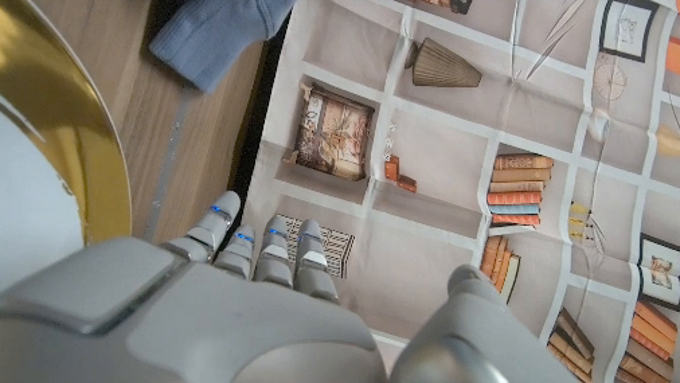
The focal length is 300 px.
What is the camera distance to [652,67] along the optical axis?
60.1 centimetres

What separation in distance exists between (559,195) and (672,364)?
33.6 cm

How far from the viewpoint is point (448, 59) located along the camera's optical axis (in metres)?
0.532

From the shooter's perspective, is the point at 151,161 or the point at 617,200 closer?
the point at 151,161

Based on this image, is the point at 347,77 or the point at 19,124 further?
the point at 347,77

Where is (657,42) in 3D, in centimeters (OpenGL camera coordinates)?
(58.8, 25.4, -60.8)

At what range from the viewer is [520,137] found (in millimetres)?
549

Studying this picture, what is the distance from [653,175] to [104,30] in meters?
0.811

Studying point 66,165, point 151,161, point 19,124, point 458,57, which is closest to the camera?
point 19,124

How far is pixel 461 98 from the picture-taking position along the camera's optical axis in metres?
0.541

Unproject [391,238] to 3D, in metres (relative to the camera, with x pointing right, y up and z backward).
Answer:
(0.081, -0.071, -0.479)

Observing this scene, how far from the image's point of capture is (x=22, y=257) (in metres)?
0.120

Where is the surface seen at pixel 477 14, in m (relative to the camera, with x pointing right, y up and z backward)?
(0.238, 0.285, -0.555)

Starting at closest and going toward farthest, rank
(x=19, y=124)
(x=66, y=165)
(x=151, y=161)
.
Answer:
1. (x=19, y=124)
2. (x=66, y=165)
3. (x=151, y=161)

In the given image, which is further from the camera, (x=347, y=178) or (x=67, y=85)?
(x=347, y=178)

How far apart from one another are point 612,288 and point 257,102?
0.671m

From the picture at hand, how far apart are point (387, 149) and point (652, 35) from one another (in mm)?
547

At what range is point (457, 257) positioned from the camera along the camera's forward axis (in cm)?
49.5

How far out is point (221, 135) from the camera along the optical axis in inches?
14.69

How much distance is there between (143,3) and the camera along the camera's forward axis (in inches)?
6.85

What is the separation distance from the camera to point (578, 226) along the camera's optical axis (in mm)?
549

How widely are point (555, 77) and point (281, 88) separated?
48.4 cm

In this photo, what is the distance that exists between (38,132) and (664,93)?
0.879 m
